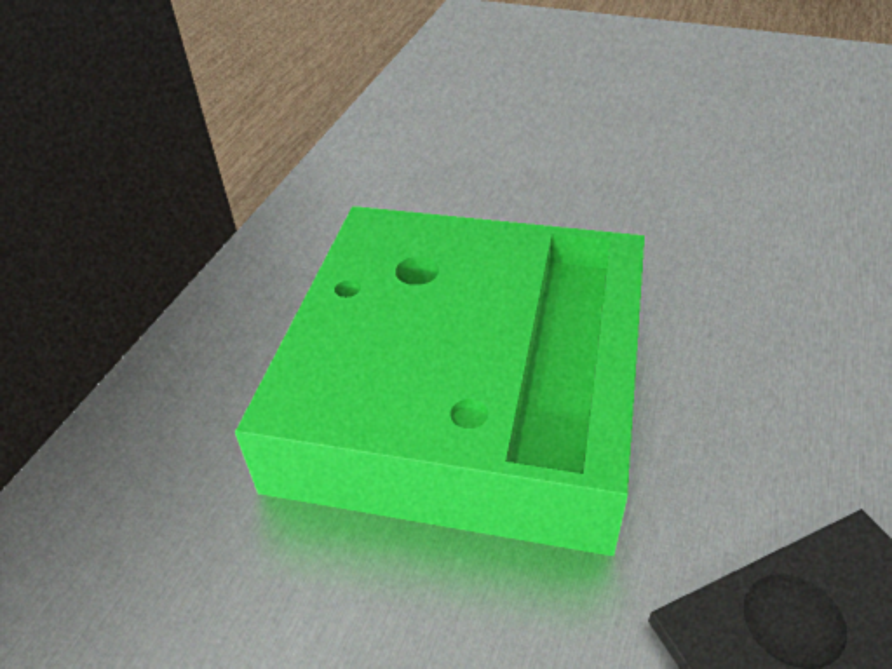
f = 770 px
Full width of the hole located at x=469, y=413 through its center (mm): 15 millimeters
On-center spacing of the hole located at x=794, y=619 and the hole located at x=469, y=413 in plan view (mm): 136 millimeters
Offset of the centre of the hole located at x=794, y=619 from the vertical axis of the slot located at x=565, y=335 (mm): 135 millimeters
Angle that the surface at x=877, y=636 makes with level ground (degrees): 0°
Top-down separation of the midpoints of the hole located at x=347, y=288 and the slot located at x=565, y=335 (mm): 105 millimeters
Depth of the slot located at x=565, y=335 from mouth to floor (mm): 19 millimeters
